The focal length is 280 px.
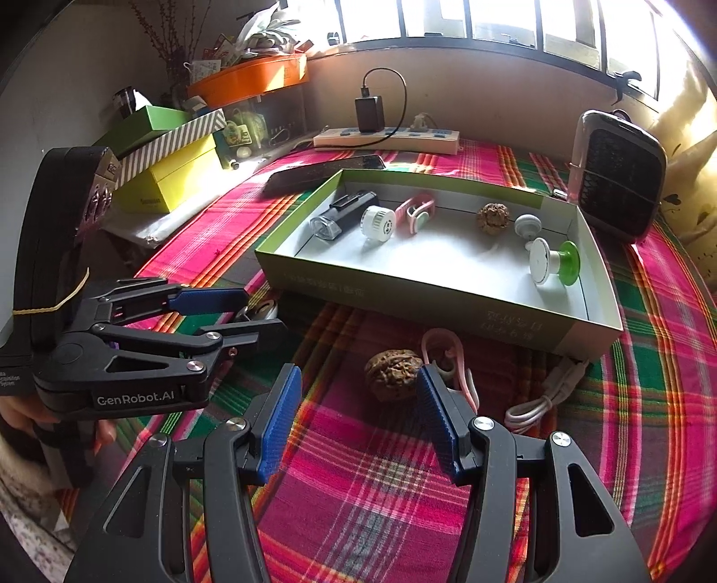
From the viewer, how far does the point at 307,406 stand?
0.459 feet

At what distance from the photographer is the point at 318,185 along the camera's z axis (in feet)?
1.048

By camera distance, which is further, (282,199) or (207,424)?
(282,199)

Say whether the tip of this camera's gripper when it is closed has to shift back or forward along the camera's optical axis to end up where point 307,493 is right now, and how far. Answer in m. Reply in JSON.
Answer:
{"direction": "back", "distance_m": 0.022}

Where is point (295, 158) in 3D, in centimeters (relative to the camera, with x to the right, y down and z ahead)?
(-11.0, -25.7, 44.2)

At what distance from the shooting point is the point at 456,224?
230mm

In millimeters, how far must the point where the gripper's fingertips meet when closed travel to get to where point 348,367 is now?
25

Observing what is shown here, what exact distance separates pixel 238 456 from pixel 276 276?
140 millimetres

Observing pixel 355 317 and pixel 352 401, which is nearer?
pixel 352 401

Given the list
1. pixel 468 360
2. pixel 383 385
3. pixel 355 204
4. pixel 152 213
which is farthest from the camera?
pixel 152 213

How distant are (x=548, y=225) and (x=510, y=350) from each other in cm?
15.0

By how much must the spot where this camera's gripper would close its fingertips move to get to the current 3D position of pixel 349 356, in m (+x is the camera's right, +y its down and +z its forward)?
(-0.005, -0.004, 0.029)

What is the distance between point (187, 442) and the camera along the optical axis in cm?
6.6

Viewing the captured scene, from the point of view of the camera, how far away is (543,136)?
37.0 centimetres

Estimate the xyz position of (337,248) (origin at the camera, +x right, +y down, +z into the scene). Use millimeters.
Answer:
(-15, -43, 225)

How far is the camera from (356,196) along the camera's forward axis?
0.795 feet

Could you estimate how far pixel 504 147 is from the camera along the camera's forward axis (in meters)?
0.402

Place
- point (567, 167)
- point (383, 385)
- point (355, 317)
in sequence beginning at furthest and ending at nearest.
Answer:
1. point (567, 167)
2. point (355, 317)
3. point (383, 385)

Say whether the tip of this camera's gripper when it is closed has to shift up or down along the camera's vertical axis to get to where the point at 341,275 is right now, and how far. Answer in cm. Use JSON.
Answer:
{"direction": "up", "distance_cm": 5.1}

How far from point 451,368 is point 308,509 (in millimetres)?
101

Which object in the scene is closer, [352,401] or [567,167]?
[352,401]

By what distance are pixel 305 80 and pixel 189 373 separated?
644 mm

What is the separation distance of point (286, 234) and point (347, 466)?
0.548ft

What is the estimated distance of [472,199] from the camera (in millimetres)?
230

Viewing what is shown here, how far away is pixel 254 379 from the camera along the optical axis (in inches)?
6.10

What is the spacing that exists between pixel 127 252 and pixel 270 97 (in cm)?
71.9

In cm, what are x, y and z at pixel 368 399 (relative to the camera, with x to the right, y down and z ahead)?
(0.6, 5.2, 13.9)
